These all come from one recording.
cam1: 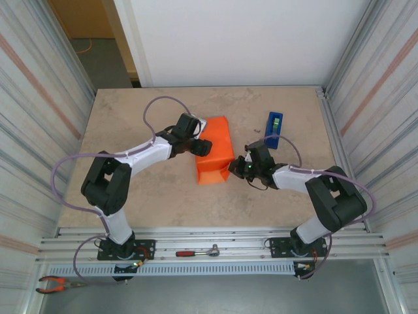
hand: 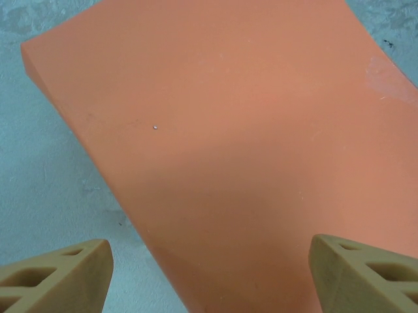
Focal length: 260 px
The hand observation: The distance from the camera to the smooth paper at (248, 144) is 11 centimetres.
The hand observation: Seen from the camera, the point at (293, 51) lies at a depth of 12 centimetres.
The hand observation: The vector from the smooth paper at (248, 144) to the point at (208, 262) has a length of 5 centimetres.
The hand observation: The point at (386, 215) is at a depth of 11 centimetres.
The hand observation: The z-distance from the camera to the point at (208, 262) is 10 centimetres.
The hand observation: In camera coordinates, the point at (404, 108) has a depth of 12 centimetres.
